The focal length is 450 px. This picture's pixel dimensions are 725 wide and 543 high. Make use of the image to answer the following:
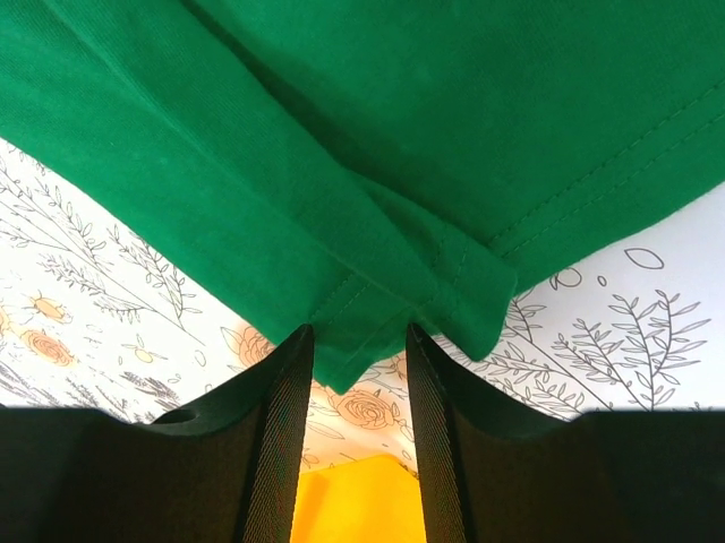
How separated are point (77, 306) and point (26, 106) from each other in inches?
3.93

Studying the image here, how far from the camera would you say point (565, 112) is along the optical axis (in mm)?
97

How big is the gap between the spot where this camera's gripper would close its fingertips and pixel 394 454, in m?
0.09

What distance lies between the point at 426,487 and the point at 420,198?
2.79 inches

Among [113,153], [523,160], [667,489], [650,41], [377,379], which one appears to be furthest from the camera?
[377,379]

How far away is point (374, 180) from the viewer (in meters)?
0.12

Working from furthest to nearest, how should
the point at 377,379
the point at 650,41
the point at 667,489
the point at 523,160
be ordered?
the point at 377,379 > the point at 523,160 > the point at 650,41 > the point at 667,489

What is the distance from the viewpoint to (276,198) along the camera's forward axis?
0.12m

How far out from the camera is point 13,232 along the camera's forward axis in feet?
0.58

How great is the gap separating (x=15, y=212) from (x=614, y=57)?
0.663 ft

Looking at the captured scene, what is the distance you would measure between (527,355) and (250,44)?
4.80 inches

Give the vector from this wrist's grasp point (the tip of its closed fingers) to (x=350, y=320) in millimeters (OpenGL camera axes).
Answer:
(-3, 4, 0)

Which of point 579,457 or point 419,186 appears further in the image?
point 419,186

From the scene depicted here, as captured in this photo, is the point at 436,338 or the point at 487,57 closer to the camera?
the point at 487,57

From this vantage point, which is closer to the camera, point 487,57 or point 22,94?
point 487,57

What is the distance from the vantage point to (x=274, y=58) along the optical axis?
4.18 inches

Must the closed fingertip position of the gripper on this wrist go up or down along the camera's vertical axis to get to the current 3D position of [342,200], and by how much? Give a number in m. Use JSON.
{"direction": "up", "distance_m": 0.039}

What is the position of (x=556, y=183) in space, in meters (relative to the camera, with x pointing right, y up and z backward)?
(0.047, 0.023, -0.108)

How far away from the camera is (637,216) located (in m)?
0.10

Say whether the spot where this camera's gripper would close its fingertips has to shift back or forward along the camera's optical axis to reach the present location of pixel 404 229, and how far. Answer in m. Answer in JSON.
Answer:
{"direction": "back", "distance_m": 0.029}

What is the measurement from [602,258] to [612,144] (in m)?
0.03

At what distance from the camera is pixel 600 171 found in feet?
0.34

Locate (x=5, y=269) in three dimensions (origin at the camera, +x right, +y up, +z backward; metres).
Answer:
(-0.159, 0.003, -0.195)

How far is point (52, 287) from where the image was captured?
0.638 feet

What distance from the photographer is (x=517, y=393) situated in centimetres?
15.8

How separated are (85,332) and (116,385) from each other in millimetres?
41

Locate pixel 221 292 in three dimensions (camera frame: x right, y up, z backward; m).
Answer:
(-0.051, -0.006, -0.161)
